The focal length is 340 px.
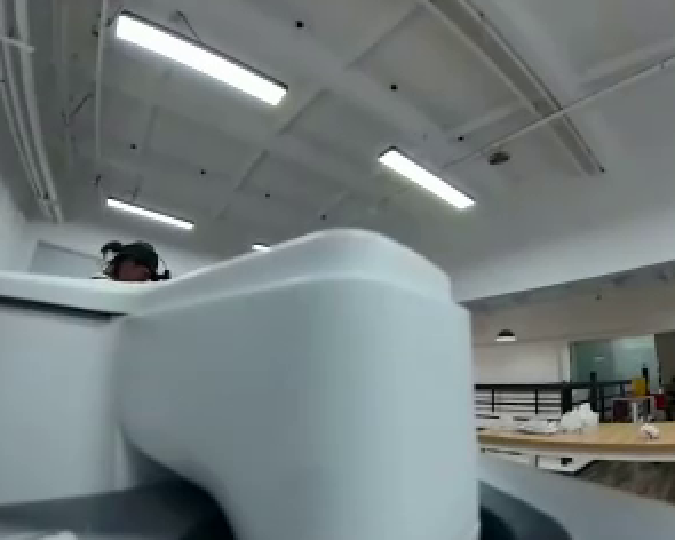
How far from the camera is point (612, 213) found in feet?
9.09

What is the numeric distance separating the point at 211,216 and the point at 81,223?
1994 mm

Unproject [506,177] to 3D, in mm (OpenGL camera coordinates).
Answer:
(1888, 1060, -3526)

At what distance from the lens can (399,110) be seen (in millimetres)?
2945

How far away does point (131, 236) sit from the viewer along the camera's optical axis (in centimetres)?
488.7

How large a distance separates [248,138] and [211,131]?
0.42 meters

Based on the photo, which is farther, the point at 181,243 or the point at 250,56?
the point at 181,243

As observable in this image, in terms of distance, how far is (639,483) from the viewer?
1992 mm

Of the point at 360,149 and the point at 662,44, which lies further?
the point at 360,149

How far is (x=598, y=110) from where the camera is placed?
225.8 cm

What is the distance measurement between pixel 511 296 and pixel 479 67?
258.9cm

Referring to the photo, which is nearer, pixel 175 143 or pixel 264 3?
pixel 264 3

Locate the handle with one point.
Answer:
(310,406)

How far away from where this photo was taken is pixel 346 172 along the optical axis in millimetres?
4145

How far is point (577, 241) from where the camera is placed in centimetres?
305.0

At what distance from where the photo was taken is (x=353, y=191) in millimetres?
4572

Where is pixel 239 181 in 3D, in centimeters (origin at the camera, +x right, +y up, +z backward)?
(-136.4, 120.0, -466.9)

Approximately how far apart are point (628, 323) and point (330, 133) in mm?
5344
